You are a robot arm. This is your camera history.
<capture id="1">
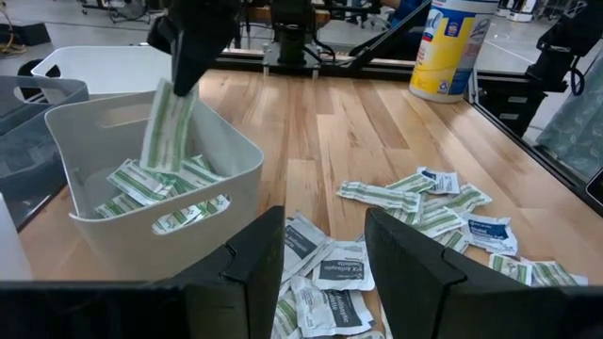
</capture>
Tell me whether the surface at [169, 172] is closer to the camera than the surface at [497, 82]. yep
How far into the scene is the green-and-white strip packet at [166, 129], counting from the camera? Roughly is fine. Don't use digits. thirty centimetres
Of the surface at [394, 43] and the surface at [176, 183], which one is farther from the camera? the surface at [394, 43]
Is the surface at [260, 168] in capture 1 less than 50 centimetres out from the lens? yep
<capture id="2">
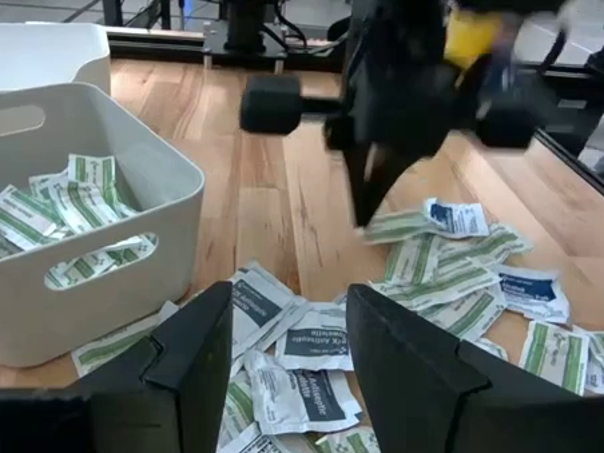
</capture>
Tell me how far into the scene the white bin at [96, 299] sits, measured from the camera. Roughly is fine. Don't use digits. twenty-two centimetres
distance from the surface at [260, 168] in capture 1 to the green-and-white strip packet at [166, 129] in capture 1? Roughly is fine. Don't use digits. thirteen centimetres
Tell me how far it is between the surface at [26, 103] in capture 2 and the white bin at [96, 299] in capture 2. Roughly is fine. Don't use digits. nineteen centimetres
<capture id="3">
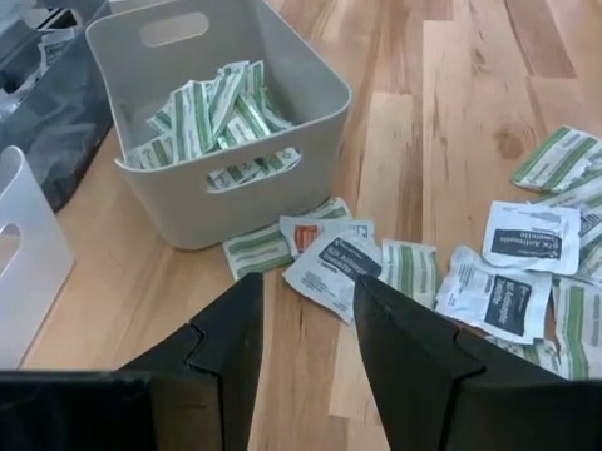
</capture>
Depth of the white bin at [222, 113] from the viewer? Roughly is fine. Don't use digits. twenty-nine centimetres
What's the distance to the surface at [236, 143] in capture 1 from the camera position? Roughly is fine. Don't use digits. twenty-nine centimetres
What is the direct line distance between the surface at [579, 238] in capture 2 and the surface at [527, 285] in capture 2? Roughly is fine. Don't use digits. ten centimetres
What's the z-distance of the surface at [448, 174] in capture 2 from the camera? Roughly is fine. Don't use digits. forty-five centimetres
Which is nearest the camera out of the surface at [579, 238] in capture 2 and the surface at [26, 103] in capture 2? the surface at [26, 103] in capture 2
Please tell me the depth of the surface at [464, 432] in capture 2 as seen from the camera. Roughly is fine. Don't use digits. six centimetres
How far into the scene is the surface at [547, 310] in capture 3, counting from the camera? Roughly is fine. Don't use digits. twenty-three centimetres
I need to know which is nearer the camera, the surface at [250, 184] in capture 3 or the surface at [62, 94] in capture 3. the surface at [250, 184] in capture 3
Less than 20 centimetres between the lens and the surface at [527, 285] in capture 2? nope
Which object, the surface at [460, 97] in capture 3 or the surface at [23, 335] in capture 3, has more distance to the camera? the surface at [460, 97] in capture 3
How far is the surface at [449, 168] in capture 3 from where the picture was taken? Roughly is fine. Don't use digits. thirty-one centimetres
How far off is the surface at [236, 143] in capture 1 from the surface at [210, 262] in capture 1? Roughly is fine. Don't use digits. twenty-three centimetres
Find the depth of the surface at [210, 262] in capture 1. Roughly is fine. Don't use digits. seven centimetres
